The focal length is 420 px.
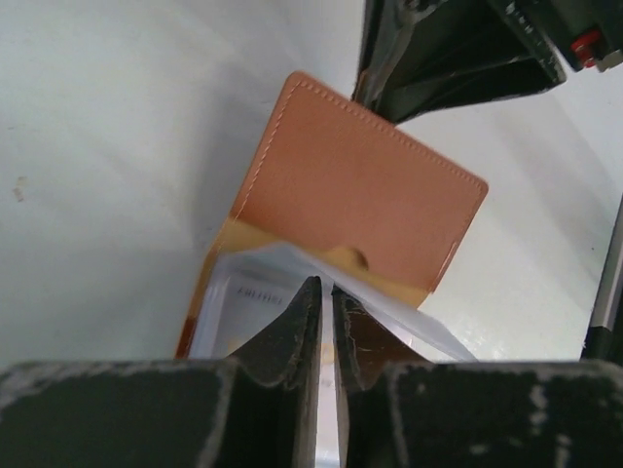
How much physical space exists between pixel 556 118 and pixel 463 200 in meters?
0.195

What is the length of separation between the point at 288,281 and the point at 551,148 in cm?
24.2

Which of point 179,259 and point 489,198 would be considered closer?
point 179,259

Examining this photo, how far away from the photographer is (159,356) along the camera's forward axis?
0.492ft

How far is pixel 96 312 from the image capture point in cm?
14.4

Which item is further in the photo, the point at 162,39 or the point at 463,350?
the point at 463,350

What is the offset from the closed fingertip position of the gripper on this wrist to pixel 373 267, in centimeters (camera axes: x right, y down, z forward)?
(2.1, -0.4, 2.7)

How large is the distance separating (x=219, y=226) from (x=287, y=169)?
0.038 metres

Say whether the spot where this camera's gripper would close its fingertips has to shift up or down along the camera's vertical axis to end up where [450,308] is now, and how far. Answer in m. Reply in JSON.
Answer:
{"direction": "down", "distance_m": 0.021}

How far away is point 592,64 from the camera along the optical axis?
0.121 metres

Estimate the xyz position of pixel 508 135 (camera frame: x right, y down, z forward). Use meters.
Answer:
(0.134, -0.067, 0.276)

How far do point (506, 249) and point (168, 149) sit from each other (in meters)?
0.200

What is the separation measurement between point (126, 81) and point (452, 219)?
0.471 ft

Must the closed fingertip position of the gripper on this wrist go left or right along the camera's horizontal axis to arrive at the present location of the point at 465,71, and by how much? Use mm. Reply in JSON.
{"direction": "right", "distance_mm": 46}

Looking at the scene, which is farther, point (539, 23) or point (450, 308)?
point (450, 308)

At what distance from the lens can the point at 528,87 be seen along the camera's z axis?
14.3cm

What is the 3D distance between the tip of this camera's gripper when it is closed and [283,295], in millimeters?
25

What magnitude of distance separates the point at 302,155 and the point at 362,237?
0.042 m

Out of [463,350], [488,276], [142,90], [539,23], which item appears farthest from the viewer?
[488,276]

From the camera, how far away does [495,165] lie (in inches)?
10.35

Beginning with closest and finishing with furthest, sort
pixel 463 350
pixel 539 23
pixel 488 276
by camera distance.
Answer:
pixel 539 23
pixel 463 350
pixel 488 276

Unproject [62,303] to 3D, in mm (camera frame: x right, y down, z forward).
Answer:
(-81, 23, 140)

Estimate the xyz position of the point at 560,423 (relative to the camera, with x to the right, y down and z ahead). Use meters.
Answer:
(0.018, 0.014, 0.030)

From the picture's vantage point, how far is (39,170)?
145 millimetres

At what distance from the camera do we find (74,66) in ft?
0.514

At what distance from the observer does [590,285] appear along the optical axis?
28.8 centimetres

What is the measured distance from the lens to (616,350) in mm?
273
